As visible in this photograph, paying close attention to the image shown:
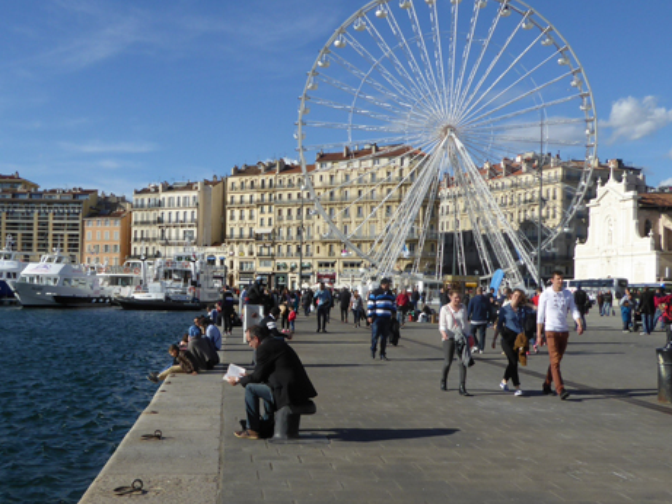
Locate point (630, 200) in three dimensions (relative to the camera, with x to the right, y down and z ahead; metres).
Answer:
(25.14, -4.36, 75.21)

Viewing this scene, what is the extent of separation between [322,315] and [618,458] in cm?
2266

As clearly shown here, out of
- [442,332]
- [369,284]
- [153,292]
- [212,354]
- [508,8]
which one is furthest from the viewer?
[153,292]

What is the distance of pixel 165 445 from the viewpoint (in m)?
8.05

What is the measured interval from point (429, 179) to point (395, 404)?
2585 centimetres

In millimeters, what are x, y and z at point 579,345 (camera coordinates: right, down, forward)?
(6688, 2616, 23880)

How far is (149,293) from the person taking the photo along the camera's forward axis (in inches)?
2839

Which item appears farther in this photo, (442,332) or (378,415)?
(442,332)

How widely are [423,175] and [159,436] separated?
95.7ft

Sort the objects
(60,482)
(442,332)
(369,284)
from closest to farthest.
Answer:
(60,482) < (442,332) < (369,284)

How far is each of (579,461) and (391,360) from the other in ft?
35.1

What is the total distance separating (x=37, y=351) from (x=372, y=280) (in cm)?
2234

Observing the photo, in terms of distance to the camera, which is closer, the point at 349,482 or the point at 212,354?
the point at 349,482

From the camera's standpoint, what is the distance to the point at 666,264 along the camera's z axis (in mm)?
72827

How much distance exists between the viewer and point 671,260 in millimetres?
73005

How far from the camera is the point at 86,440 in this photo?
38.0ft

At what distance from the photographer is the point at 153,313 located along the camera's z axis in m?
68.5

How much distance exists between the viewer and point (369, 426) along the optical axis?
9449mm

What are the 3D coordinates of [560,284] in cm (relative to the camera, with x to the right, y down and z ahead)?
(309, 46, 1200)

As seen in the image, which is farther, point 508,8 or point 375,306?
point 508,8

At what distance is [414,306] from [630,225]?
40.2m

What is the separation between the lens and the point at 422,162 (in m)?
38.2

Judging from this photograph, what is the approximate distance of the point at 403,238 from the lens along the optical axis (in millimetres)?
37388
